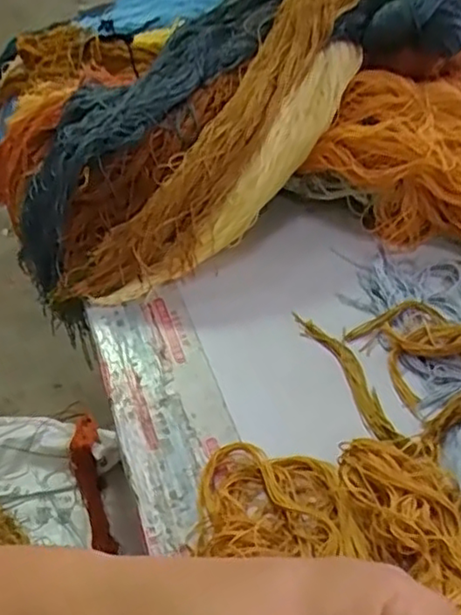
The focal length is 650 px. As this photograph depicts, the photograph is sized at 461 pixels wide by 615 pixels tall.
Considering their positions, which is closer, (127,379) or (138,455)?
(138,455)

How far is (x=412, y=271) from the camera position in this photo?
58.1 centimetres

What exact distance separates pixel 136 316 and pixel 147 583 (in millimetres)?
394

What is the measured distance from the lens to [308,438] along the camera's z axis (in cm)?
45.2

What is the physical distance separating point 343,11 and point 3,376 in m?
0.989

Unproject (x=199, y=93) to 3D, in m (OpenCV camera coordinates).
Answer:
(-0.027, -0.178, 0.575)

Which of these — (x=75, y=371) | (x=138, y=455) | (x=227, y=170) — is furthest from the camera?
(x=75, y=371)

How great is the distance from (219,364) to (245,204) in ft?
0.471

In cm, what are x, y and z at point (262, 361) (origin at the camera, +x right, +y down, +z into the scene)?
(2.5, 4.3, 51.2)

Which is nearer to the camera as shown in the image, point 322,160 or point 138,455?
point 138,455

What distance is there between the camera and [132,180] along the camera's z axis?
0.562 metres

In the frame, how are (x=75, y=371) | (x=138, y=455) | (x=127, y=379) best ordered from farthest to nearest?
1. (x=75, y=371)
2. (x=127, y=379)
3. (x=138, y=455)

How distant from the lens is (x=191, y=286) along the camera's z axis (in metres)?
0.584

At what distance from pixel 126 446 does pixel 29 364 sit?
89.5cm

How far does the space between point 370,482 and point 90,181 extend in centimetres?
33.8

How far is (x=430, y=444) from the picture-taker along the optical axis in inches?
17.44

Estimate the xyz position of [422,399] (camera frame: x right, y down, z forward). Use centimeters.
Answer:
(14.0, 6.8, 48.0)

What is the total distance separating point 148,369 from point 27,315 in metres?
0.930

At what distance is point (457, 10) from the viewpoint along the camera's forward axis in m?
0.595

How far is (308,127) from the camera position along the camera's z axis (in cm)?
58.9

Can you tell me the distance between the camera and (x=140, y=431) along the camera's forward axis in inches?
18.30

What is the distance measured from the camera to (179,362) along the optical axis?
51.7cm
